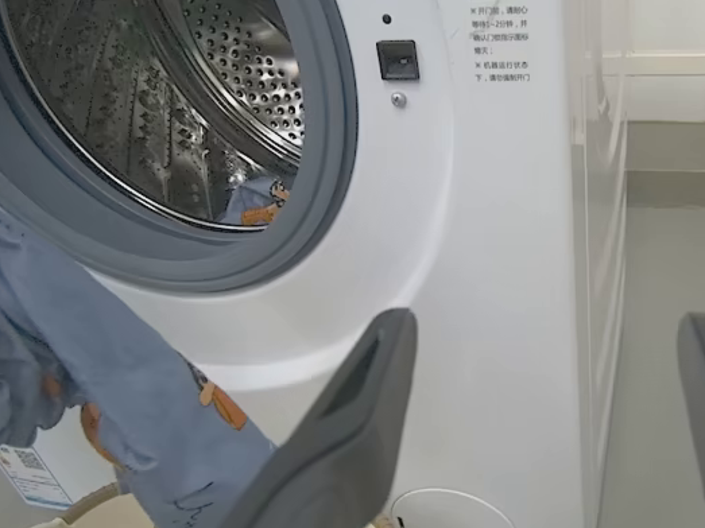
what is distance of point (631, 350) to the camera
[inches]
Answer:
Seen from the camera, point (631, 350) lies at a depth of 29.0 in.
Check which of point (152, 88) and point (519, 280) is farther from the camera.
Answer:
Comparing point (152, 88) with point (519, 280), the object at greater depth is point (152, 88).
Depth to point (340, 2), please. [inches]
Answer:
Seen from the camera, point (340, 2) lies at a depth of 13.5 in.
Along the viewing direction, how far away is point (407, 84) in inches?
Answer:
The range from the camera to point (407, 84) is 13.9 in.
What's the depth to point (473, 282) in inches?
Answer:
The camera's distance to point (473, 282) comes out to 15.0 in.
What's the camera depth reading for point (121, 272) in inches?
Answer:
Point (121, 272) appears at a camera distance of 20.7 in.
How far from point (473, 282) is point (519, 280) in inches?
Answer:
The segment joining point (519, 280) and point (473, 282) has a length of 1.1 in.
